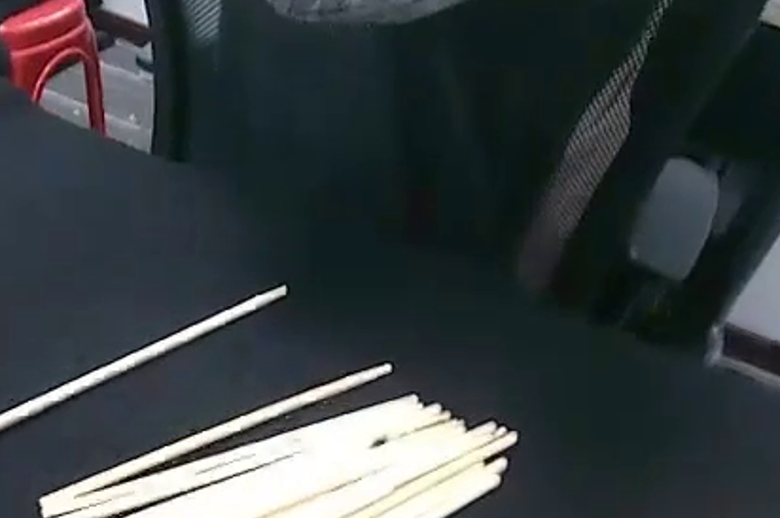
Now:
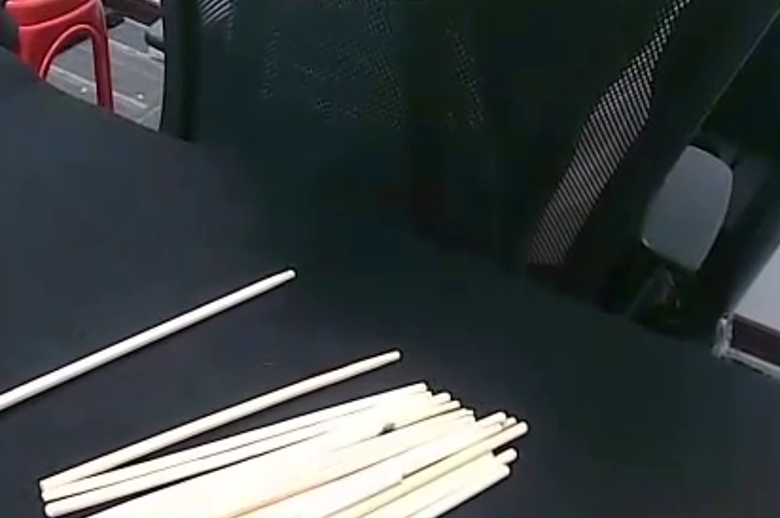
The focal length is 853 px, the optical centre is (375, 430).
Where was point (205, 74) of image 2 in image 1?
[196, 96]
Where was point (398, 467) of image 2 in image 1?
[391, 478]
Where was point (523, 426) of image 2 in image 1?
[514, 435]
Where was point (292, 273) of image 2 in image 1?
[285, 289]
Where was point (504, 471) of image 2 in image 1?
[496, 480]
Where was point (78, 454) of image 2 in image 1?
[76, 471]
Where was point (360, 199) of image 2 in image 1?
[351, 215]
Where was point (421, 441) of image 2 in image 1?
[413, 452]
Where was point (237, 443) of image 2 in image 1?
[233, 457]
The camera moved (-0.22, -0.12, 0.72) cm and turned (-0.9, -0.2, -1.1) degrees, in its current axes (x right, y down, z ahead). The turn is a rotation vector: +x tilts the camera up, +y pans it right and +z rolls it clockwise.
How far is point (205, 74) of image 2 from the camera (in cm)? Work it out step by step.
Same point in image 1: (196, 96)
Lens distortion: small
Without the rotation = (196, 96) rotated by (0.9, 0.2, 1.1) degrees = (205, 77)
Shift in y = 77 - 74 = 3 px, too small to triangulate
Depth by eye ≈ 73.3 cm
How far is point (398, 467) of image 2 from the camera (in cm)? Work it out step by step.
Same point in image 1: (391, 478)
Lens distortion: small
Without the rotation = (391, 478) rotated by (0.9, 0.2, 1.1) degrees = (393, 465)
Shift in x = 393 - 398 = -5 px, too small to triangulate
Depth by eye ≈ 42.0 cm
